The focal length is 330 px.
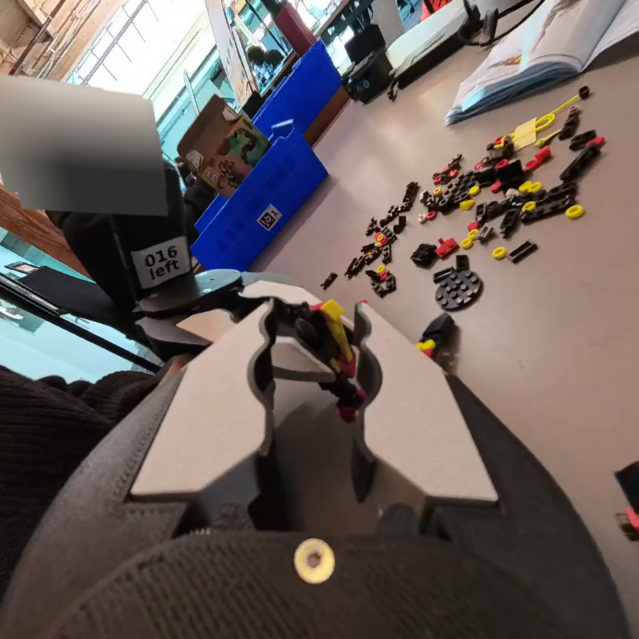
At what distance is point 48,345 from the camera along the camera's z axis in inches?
149.32

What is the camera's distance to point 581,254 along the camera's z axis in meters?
0.187

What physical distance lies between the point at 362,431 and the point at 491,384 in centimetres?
13.5

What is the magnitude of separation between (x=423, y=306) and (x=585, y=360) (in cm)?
11.1

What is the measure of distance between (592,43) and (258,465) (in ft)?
1.315

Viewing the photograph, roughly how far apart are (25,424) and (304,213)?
48.0cm

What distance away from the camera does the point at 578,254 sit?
0.619ft

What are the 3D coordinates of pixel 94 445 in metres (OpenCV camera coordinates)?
(-0.159, 0.089, 0.227)

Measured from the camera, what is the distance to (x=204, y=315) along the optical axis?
0.646ft

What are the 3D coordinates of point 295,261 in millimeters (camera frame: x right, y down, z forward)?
(-35, -84, 489)

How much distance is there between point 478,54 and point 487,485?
555 millimetres

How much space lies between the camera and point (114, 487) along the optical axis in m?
0.062

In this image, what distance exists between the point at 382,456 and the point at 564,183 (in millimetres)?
242

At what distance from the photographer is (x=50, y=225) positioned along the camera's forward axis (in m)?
1.603

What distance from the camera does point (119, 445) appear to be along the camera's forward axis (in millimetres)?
70

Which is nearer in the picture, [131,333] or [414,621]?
[414,621]

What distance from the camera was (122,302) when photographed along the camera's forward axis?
1.132m

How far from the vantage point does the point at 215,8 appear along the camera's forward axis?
117.3 centimetres

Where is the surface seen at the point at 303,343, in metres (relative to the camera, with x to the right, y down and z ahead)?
(-0.008, 0.012, 0.156)
